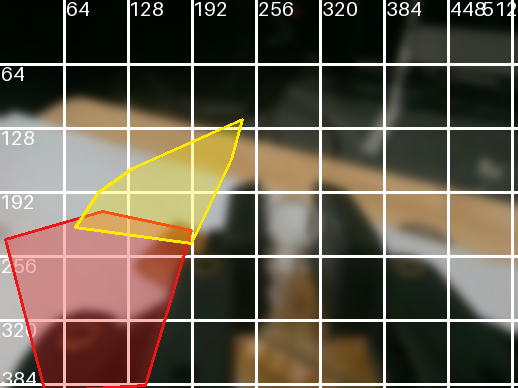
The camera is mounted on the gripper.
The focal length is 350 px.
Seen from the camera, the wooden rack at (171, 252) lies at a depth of one hundred eighty-four millimetres.
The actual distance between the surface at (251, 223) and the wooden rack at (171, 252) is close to one hundred seventeen millimetres.
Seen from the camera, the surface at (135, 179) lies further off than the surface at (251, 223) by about two hundred eighty-eight millimetres.
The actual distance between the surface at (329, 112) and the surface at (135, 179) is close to one thousand four hundred fifty-three millimetres.
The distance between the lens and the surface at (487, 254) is three hundred two millimetres.
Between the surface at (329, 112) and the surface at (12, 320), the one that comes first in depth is the surface at (12, 320).
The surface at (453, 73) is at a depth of one thousand eight hundred six millimetres.
